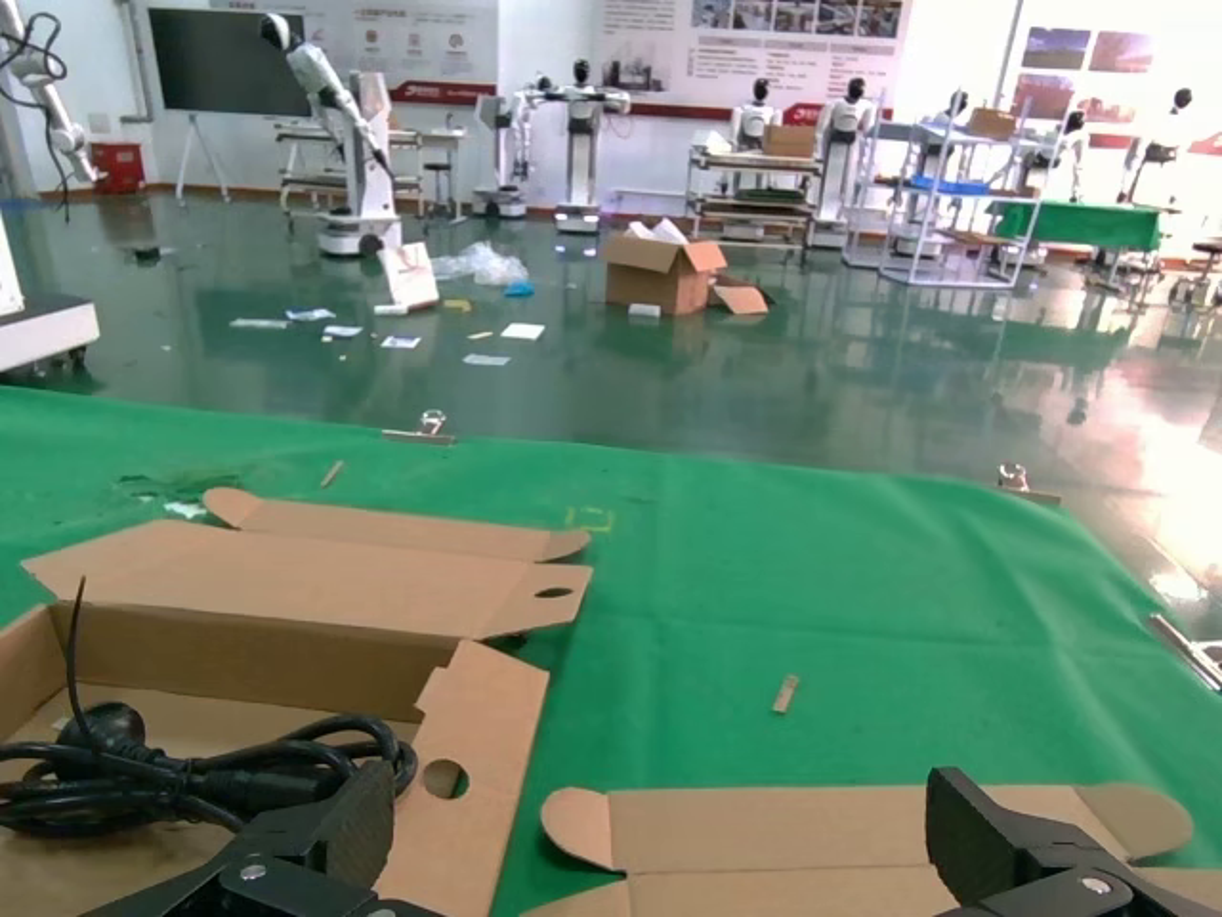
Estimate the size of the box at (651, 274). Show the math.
Physical span ≈ 55.1 cm
Edge pixels: (608, 271), (709, 279)
Span in the image = √((709 - 608)² + (279 - 271)²) = 101 px
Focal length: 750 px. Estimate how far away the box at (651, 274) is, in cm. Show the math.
Distance from the camera = focal length × physical span / span in the image = 750 × 55.1 / 101 = 409.2 cm
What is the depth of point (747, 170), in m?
5.478
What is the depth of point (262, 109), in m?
5.206
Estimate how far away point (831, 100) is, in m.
5.335
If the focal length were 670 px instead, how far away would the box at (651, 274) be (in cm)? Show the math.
Distance from the camera = focal length × physical span / span in the image = 670 × 55.1 / 101 = 365.5 cm
